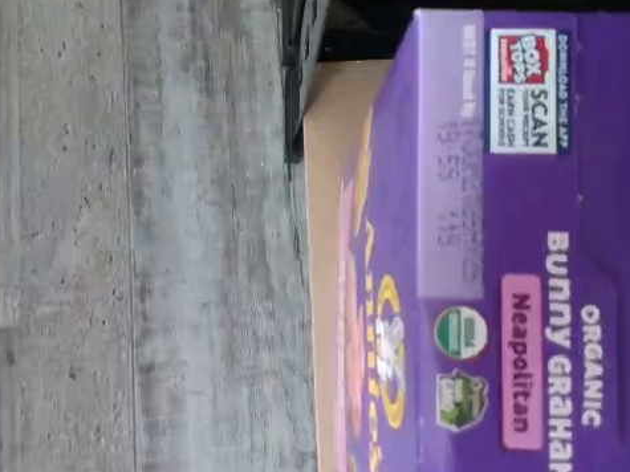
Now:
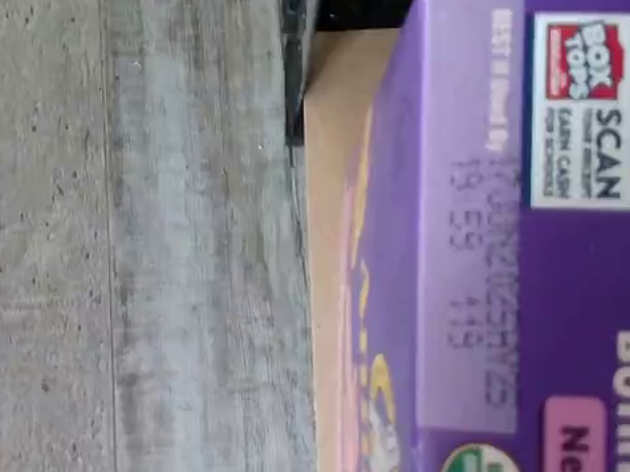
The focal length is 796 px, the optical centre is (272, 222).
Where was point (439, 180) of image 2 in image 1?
[431, 136]
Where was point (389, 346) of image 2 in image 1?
[393, 264]
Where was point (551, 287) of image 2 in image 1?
[503, 202]
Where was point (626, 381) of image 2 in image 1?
[554, 263]
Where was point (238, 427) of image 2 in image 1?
[244, 410]
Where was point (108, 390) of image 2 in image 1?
[128, 378]
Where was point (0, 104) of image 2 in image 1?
[35, 126]
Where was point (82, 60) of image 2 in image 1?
[108, 88]
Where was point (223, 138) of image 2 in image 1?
[230, 156]
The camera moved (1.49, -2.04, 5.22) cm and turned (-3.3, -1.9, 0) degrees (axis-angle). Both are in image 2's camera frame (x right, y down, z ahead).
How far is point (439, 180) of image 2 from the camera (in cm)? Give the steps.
Same point in image 1: (431, 136)
Lens distortion: small
Without the rotation = (431, 136) rotated by (3.3, 1.9, 0) degrees = (460, 88)
Disparity in y = 88 − 180 = -92 px
Pixels from centre = 88 − 222 = -134 px
Depth = (focal length × move down − pixels from centre × move ahead) ÷ disparity = (796 × (-2.04) − (-134) × 5.22) ÷ (-92) = (-1623.84 − (-699.48)) ÷ (-92) = -924.36 ÷ (-92) = 10.0 cm
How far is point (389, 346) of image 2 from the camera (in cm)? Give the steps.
Same point in image 1: (393, 264)
Lens distortion: small
Without the rotation = (393, 264) rotated by (3.3, 1.9, 0) degrees = (420, 218)
Disparity in y = 218 − 346 = -128 px
Pixels from centre = 218 − 222 = -4 px
Depth = (focal length × move down − pixels from centre × move ahead) ÷ disparity = (796 × (-2.04) − (-4) × 5.22) ÷ (-128) = (-1623.84 − (-20.88)) ÷ (-128) = -1602.96 ÷ (-128) = 12.5 cm
